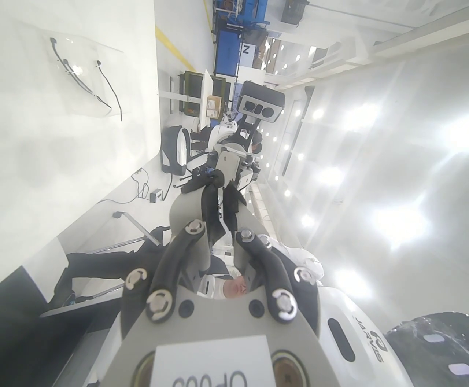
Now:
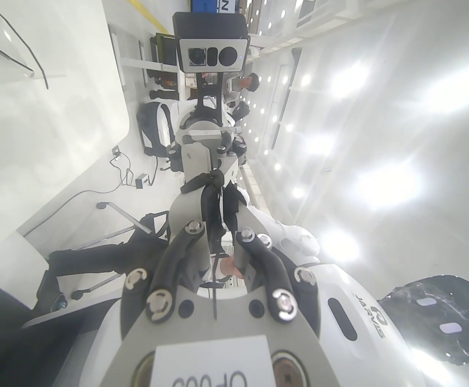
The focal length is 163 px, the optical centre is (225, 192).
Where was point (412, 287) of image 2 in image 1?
[419, 322]
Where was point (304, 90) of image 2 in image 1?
[316, 123]
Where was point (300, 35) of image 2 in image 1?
[313, 75]
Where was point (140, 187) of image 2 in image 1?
[154, 201]
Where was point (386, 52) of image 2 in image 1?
[396, 94]
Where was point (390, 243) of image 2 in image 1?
[411, 286]
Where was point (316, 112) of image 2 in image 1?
[327, 143]
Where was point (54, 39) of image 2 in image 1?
[126, 87]
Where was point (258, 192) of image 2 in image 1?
[267, 217]
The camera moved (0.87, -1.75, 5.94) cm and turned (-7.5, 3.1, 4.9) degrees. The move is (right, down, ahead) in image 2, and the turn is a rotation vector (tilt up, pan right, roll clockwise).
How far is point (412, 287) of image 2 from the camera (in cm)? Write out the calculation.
Same point in image 1: (419, 322)
Lens distortion: small
With the camera's turn undone = (419, 322) rotated by (7.5, -3.1, -4.9) degrees = (393, 270)
Disparity in x = 393 - 412 = -19 px
Pixels from centre = 393 - 225 = 168 px
Depth = (focal length * move right - pixels from centre * move ahead) / disparity = (163 * 0.87 - 168 * 5.94) / (-19) = (141.81 - 997.92) / (-19) = -856.11 / (-19) = 45.1 cm
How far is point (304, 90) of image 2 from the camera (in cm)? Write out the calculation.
Same point in image 1: (316, 123)
Lens distortion: small
With the camera's turn undone = (316, 123) rotated by (7.5, -3.1, -4.9) degrees = (303, 91)
Disparity in x = 303 - 304 = -1 px, too small to triangulate
Depth ~ 489.9 cm
